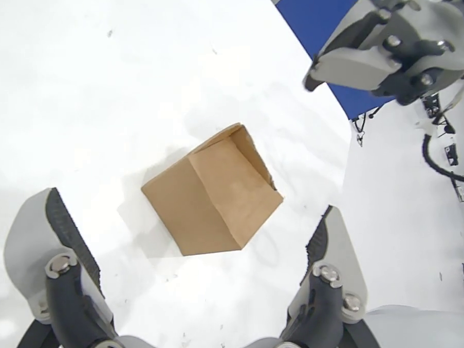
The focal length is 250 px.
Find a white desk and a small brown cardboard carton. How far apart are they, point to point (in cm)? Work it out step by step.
White desk: pixel (31, 49), depth: about 20.4 cm
Small brown cardboard carton: pixel (232, 198), depth: about 19.6 cm
Difference across the image: about 21.5 cm
Depth difference = 20.4 - 19.6 = 0.8 cm
Straight-line distance = sqrt(difference across the image^2 + depth difference^2) = sqrt(21.5^2 + 0.8^2) = 21.5 cm
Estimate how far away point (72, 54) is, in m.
0.23
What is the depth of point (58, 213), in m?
0.09
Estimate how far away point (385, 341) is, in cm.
36.9
